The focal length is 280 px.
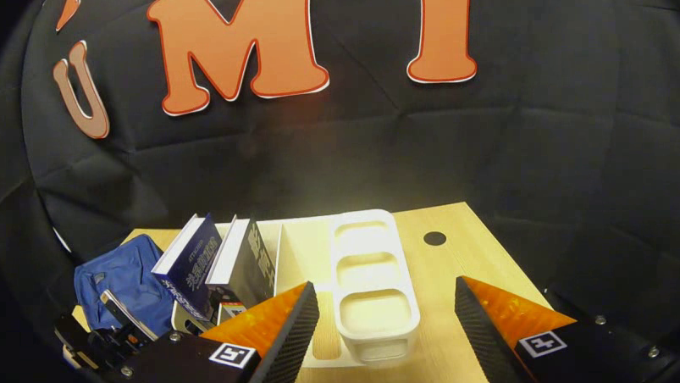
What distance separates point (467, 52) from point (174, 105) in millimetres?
623

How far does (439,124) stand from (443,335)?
49.1 centimetres

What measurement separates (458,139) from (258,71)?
470 mm

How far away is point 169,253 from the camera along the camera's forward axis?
0.973ft

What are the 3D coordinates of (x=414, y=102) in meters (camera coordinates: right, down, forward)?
(0.152, -0.207, 0.520)

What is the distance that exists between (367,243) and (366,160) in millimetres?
257

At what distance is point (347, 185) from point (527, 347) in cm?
58.3

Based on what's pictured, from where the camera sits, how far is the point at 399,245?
0.383 metres

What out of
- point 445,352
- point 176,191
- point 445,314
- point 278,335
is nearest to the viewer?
point 278,335

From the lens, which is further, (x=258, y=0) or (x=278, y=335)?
(x=258, y=0)

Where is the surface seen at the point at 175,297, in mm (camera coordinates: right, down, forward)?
(-220, 162, 285)

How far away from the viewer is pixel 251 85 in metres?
0.460

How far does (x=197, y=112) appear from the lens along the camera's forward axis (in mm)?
480

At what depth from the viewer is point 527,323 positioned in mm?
80

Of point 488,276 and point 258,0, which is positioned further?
point 488,276

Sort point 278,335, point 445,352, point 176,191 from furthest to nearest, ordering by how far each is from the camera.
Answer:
point 176,191 → point 445,352 → point 278,335

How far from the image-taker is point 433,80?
1.607 feet

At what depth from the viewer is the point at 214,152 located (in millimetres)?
548

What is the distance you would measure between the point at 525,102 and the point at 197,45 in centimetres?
75.2

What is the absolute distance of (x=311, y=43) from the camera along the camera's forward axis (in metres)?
0.424

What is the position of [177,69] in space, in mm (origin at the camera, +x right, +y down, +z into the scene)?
(-328, -254, 411)

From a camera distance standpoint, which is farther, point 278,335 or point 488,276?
point 488,276

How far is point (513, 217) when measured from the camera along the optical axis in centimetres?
76.5
